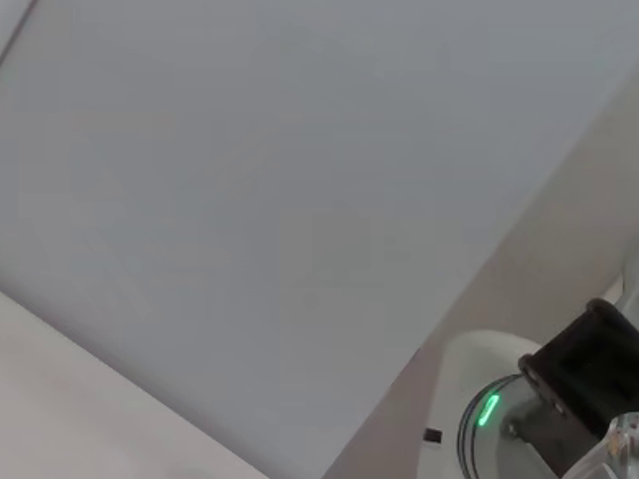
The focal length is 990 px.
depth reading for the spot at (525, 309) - 1.755 metres.
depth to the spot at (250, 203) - 0.778 metres.
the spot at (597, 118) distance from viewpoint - 0.746 metres.
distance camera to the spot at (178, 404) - 0.811 metres.
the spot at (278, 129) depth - 0.765 metres.
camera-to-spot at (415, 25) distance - 0.737 metres.
